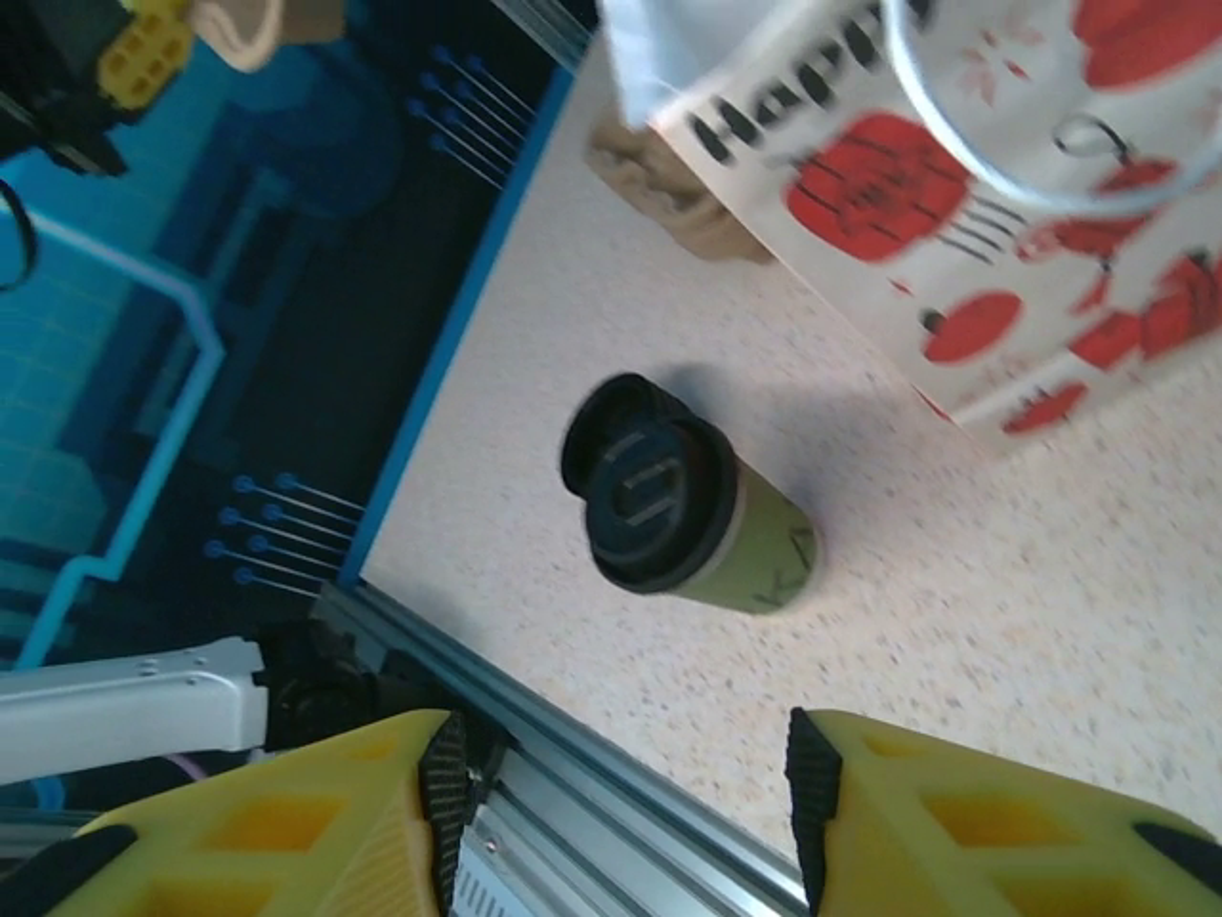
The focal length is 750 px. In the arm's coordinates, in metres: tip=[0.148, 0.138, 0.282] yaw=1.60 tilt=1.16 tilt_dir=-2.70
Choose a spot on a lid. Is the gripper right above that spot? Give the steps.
Lid: at (663, 486)
Where the gripper would land: (1157, 849)
Offset right in the image ≈ -0.123 m
Offset up in the image ≈ 0.151 m
Image right, in the arm's axes = (cos(yaw), sin(yaw)) = (cos(1.60), sin(1.60)) = (-0.029, 1.000)
Image up, in the arm's axes = (-sin(yaw), cos(yaw)) = (-1.000, -0.029)
Move = offset right × image right + offset up × image up = -0.123 × (-0.029, 1.000) + 0.151 × (-1.000, -0.029) = (-0.147, -0.127) m
Goal = tip + move = (0.148, 0.138) + (-0.147, -0.127) = (0.001, 0.011) m
Distance to move = √((-0.147)² + (-0.127)²) = 0.194 m
Lined up (within 0.02 m)? 0.194 ≥ 0.02, so no
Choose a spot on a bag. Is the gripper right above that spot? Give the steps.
Bag: at (990, 239)
Where the gripper would land: (1157, 849)
Offset right in the image ≈ 0.039 m (as if seen from straight overhead; perspective puts the point's pixel left of the landing spot)
Offset up in the image ≈ 0.168 m
Image right, in the arm's axes = (cos(yaw), sin(yaw)) = (cos(1.60), sin(1.60)) = (-0.029, 1.000)
Image up, in the arm's axes = (-sin(yaw), cos(yaw)) = (-1.000, -0.029)
Move = offset right × image right + offset up × image up = 0.039 × (-0.029, 1.000) + 0.168 × (-1.000, -0.029) = (-0.169, 0.034) m
Goal = tip + move = (0.148, 0.138) + (-0.169, 0.034) = (-0.021, 0.172) m
Distance to move = √((-0.169)² + 0.034²) = 0.172 m
Lined up (within 0.02 m)? 0.172 ≥ 0.02, so no
